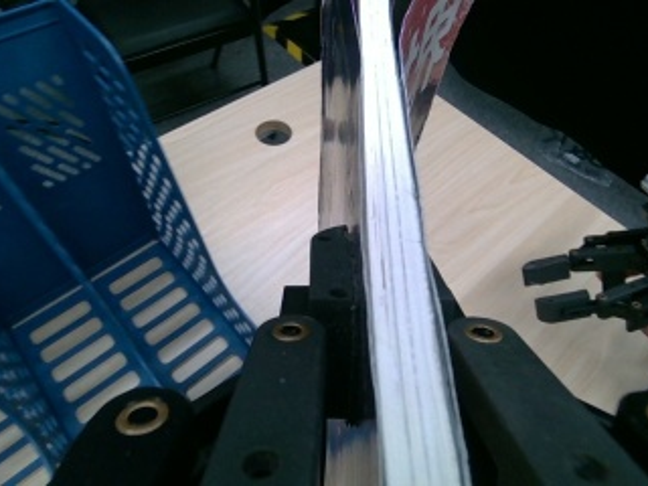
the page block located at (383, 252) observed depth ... 7.1 cm
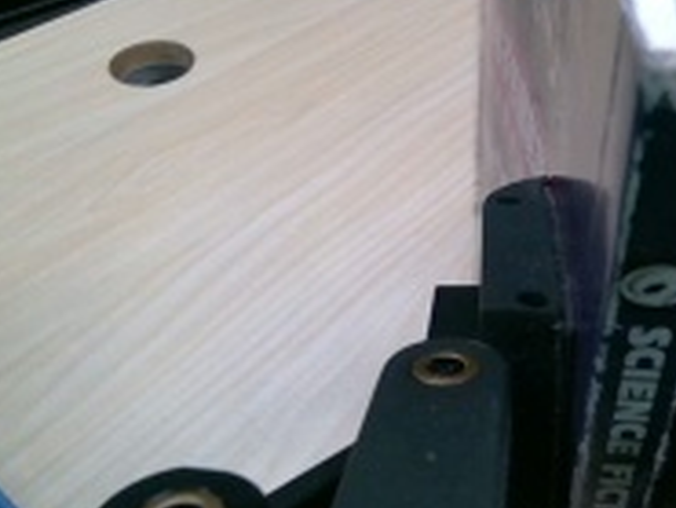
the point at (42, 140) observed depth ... 46.7 cm
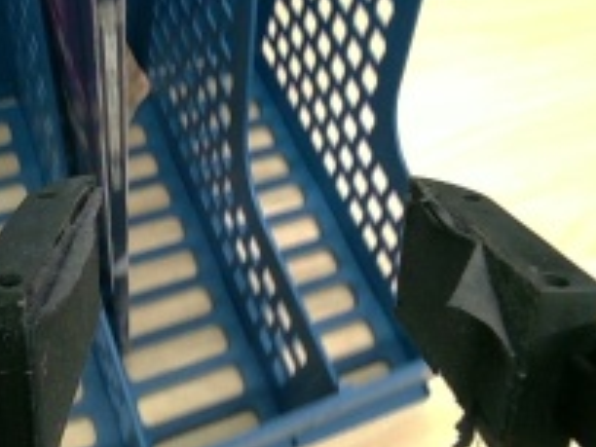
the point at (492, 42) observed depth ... 53.1 cm
